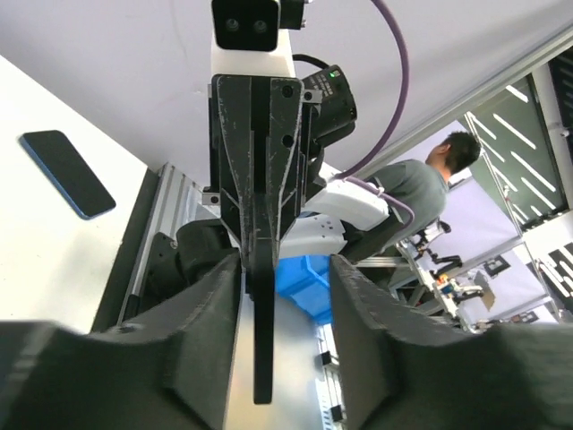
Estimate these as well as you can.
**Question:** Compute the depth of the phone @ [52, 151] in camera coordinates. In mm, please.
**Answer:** Depth: 507 mm.

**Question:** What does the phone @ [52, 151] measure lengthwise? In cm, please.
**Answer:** It measures roughly 14.9 cm.

